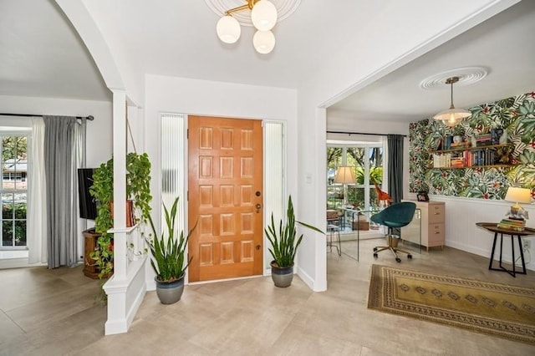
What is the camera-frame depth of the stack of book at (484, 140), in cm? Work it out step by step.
Edge pixels: (476, 139), (491, 139)
True size across the line of sight ≈ 24.7 cm
Size in the image = 491 - 476 = 15 px
Focal length ≈ 260 px
Depth = focal length × true size / size in the image = 260 × 24.7 / 15 = 428.1 cm
